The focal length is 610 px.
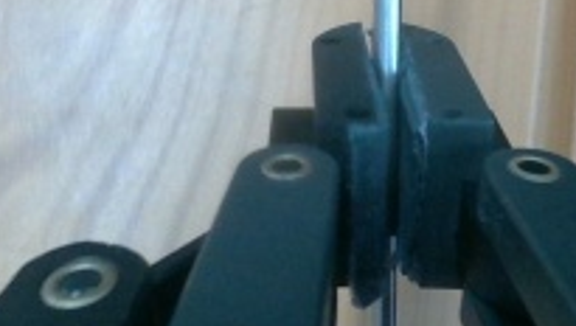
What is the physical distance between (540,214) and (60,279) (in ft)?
0.169

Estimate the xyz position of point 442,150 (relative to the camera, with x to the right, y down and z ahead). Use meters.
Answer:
(0.020, -0.002, 0.077)

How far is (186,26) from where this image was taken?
0.161m

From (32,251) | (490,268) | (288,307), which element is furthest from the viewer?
(32,251)

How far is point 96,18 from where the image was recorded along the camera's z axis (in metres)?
0.160

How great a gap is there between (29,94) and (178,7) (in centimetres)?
4.3

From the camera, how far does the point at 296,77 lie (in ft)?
0.524

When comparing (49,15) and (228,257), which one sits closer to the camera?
(228,257)

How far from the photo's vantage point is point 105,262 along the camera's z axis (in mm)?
66

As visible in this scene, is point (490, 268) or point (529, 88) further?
point (529, 88)

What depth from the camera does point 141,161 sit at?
0.155m

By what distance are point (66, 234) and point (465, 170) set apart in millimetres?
107

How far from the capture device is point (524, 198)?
6.9cm

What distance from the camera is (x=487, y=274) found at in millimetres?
77

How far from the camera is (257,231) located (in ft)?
0.215

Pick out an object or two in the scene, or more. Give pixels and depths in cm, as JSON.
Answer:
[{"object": "tray", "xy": [21, 9], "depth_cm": 16.0}]

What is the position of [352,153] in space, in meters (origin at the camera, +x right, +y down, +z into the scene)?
(0.009, -0.001, 0.079)
